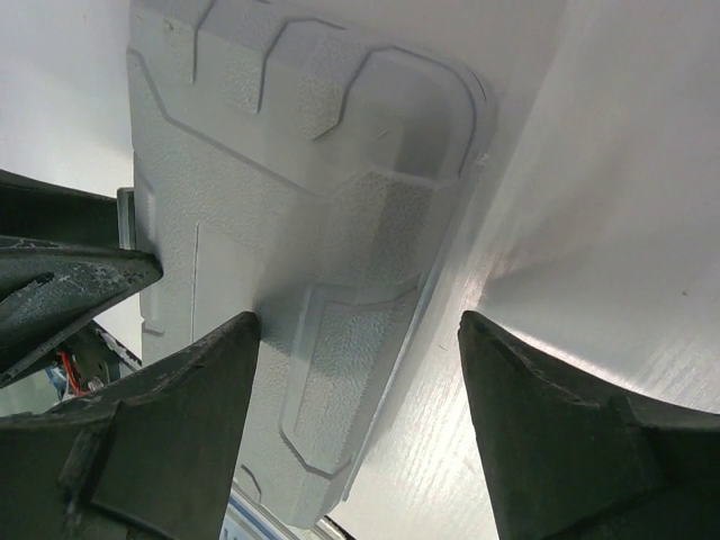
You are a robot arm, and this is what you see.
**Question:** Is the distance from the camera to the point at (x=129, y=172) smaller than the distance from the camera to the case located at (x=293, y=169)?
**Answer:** No.

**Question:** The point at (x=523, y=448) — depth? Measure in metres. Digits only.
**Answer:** 0.093

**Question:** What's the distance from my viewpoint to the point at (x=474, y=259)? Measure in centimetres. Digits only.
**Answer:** 14.9

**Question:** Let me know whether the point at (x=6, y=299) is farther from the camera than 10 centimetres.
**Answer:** Yes.

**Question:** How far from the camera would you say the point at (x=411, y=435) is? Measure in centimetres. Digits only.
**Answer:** 19.6

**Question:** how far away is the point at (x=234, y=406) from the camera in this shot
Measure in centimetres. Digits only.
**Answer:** 12.0

